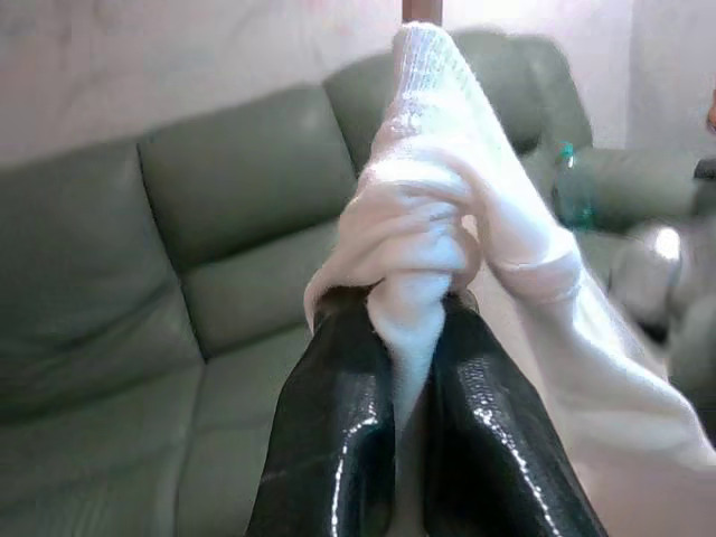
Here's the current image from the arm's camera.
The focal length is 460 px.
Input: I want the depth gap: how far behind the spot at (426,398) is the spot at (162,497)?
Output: about 27.8 in
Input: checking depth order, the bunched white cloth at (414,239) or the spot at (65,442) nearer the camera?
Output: the bunched white cloth at (414,239)
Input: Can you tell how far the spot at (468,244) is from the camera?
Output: about 3.0 in
